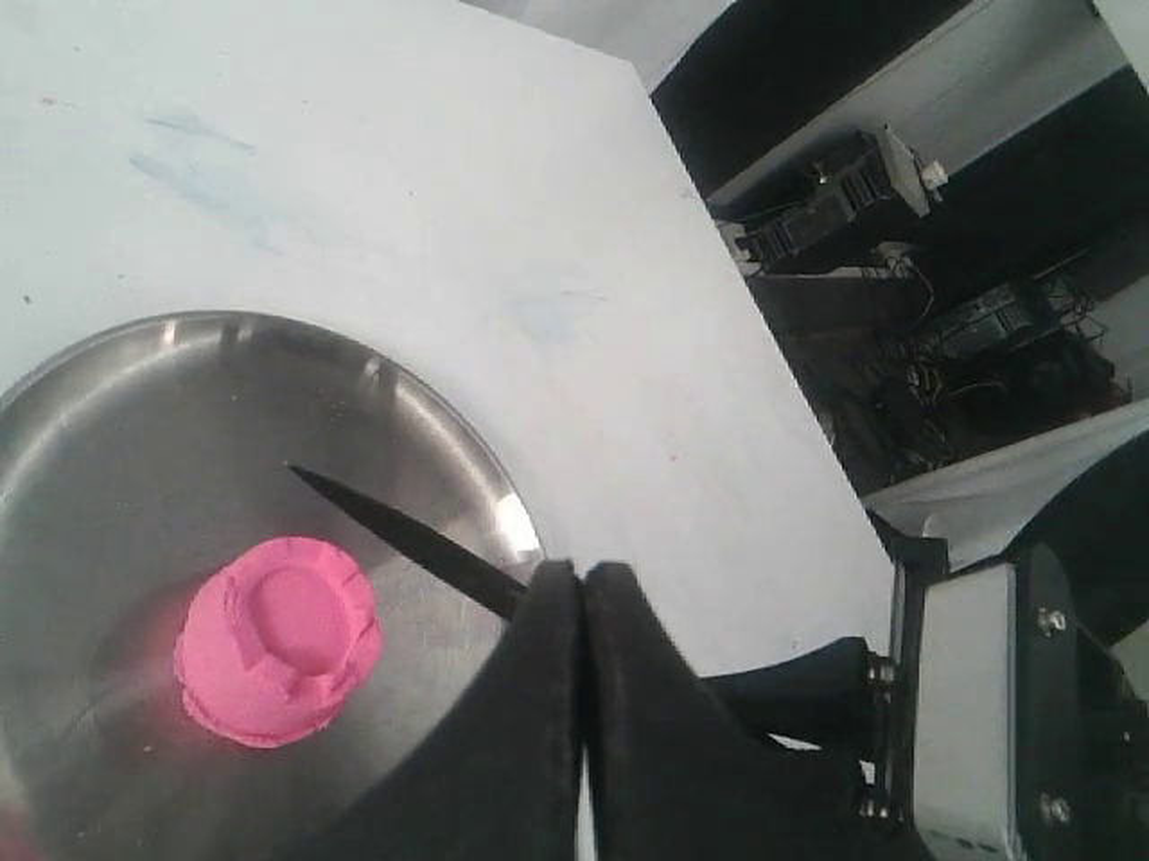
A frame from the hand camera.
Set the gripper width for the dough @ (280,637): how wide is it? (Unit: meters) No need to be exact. 0.07
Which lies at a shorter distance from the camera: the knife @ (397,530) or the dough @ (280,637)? dough
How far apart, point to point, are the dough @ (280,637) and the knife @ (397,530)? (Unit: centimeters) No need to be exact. 9
